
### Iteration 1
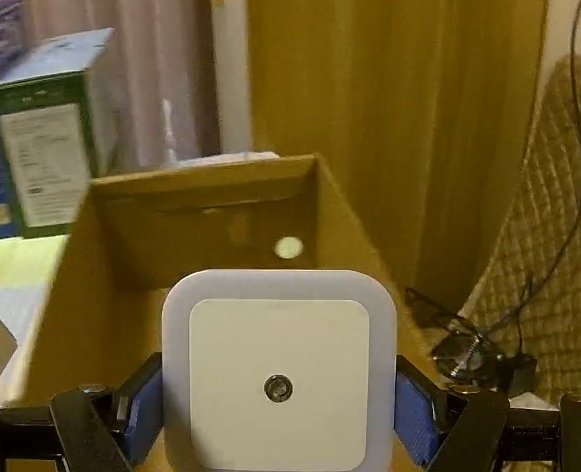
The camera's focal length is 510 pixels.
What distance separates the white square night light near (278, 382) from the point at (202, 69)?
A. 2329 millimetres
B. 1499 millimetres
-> B

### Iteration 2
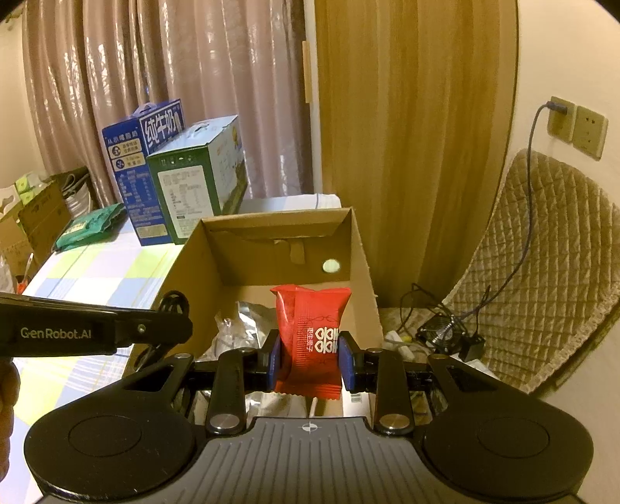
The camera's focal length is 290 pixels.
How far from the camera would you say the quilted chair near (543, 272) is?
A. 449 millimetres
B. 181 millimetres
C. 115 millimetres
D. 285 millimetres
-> A
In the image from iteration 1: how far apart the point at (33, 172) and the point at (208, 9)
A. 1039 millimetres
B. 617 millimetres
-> A
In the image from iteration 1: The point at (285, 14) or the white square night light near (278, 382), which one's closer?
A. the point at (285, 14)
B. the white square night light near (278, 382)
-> B
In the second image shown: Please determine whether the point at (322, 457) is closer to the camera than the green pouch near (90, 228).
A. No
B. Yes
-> B
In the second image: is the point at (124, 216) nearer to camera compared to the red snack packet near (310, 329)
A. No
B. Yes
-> A
